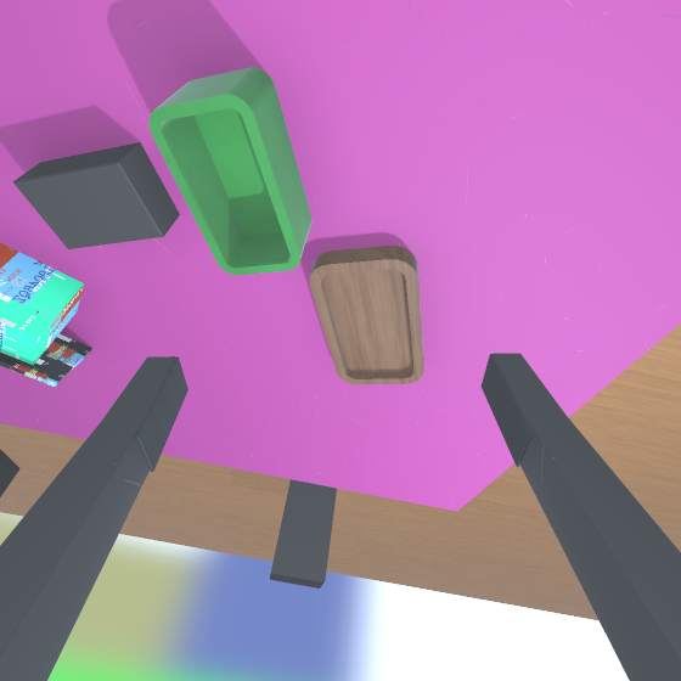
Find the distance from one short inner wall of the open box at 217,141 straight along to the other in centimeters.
9.1 cm
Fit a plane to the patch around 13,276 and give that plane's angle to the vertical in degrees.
0 deg
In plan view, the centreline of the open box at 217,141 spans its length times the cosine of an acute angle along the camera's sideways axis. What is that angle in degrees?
78 deg
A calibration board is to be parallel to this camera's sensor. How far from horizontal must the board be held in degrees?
48 deg
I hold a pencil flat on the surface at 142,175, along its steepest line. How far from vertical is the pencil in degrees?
0 deg
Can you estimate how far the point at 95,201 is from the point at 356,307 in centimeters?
19.4 cm
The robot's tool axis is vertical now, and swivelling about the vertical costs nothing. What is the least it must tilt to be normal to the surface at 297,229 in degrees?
88 deg
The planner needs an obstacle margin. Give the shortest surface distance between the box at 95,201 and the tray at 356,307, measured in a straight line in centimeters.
10.3 cm
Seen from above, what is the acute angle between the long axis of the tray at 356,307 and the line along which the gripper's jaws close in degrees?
79 deg
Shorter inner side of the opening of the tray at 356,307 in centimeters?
6.4 cm
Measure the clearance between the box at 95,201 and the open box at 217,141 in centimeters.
3.9 cm
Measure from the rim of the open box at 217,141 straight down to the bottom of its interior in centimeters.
3.9 cm
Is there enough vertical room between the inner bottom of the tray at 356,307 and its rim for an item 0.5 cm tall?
yes
